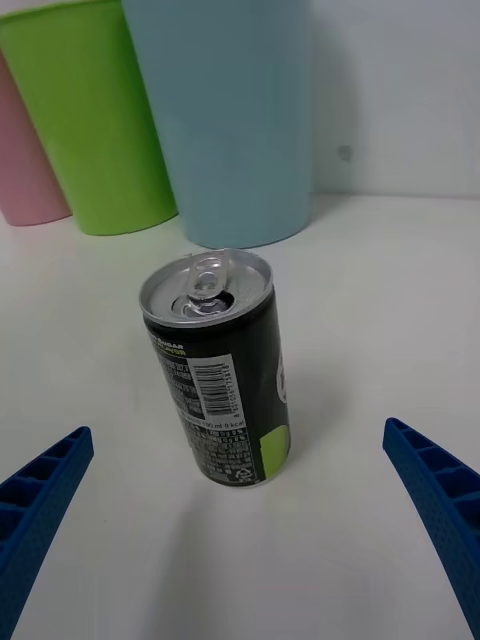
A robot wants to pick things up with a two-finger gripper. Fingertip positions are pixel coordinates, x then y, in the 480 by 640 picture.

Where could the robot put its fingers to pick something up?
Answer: [[131, 359], [301, 321]]

